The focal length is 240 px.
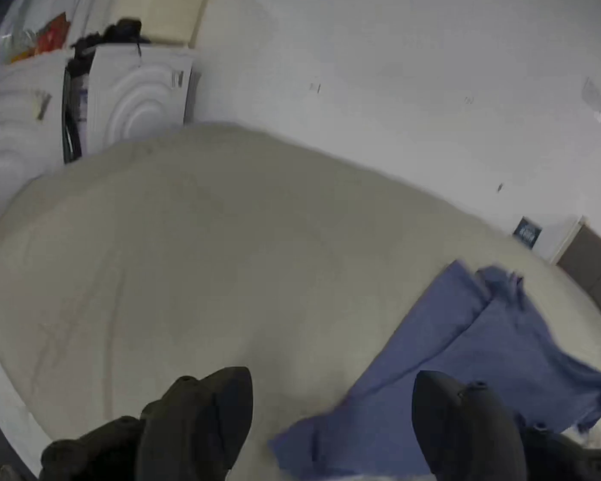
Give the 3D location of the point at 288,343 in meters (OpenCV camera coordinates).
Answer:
(-0.013, 0.093, 0.210)

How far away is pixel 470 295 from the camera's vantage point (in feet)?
1.11

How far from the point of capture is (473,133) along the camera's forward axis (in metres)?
0.86

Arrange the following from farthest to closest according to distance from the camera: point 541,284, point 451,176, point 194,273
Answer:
point 451,176 → point 541,284 → point 194,273

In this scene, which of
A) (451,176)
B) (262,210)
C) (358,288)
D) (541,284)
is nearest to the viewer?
(358,288)

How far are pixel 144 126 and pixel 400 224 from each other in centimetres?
106.6

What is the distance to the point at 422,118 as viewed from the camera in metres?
0.91

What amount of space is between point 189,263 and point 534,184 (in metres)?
1.47

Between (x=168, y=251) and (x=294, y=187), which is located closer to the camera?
(x=168, y=251)

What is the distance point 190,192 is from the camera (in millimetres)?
405

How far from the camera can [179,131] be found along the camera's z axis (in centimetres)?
80.4

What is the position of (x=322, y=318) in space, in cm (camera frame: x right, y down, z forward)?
(2.2, 8.1, 24.5)

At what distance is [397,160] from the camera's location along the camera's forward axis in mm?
1025

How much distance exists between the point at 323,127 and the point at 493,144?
81.0 centimetres

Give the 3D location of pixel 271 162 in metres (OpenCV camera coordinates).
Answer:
(-0.087, -0.227, 0.689)

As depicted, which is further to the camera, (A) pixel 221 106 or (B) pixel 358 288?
(A) pixel 221 106

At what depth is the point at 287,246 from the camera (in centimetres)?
33.9

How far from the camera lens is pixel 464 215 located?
0.92 metres

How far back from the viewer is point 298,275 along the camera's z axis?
0.29m

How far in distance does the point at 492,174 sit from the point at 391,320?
3.677 feet

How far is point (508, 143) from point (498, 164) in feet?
0.41

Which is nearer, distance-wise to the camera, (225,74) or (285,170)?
(285,170)

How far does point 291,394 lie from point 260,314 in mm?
85
